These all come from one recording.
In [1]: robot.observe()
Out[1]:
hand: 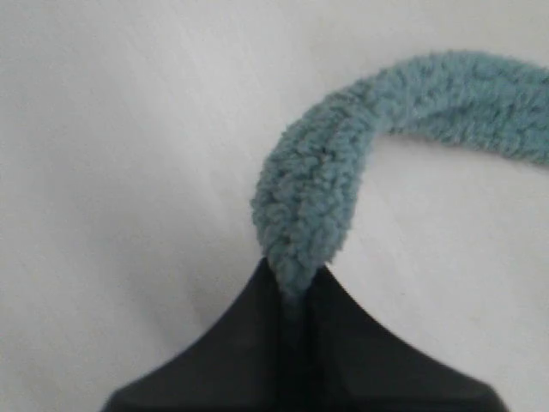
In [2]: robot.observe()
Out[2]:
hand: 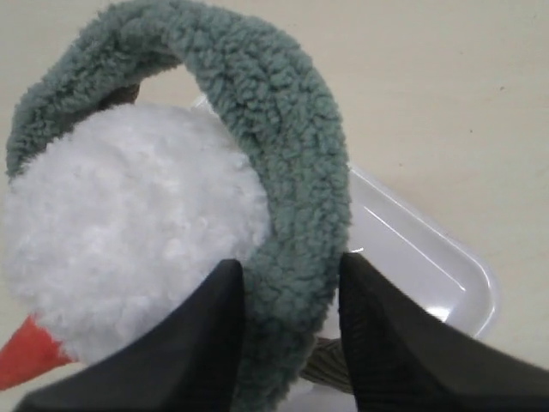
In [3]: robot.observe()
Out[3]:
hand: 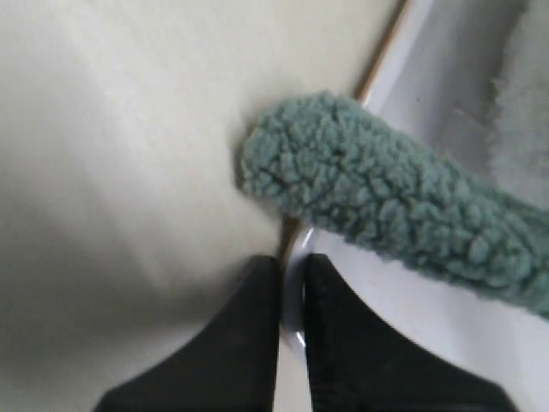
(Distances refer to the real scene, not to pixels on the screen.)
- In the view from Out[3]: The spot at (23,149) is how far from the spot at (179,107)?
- Approximately 3.4 centimetres.
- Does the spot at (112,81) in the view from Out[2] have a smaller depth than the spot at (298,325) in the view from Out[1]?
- No.
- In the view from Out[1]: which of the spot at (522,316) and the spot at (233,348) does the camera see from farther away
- The spot at (522,316).
